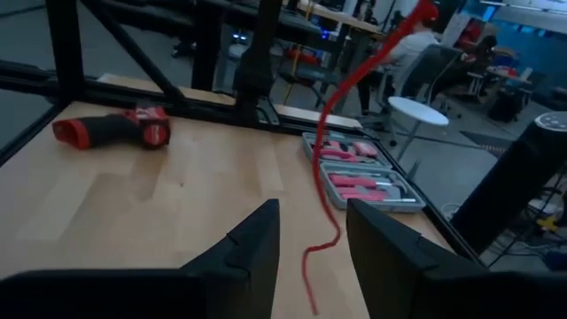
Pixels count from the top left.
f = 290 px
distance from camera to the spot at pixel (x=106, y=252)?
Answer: 0.34 m
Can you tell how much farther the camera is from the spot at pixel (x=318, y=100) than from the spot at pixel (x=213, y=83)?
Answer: 2.15 m
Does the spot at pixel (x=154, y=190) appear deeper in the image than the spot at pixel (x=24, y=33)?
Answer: No
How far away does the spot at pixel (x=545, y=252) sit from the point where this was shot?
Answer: 1.94 m
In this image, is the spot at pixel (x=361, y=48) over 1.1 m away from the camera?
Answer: Yes
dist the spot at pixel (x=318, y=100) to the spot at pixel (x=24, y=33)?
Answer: 3.10 m
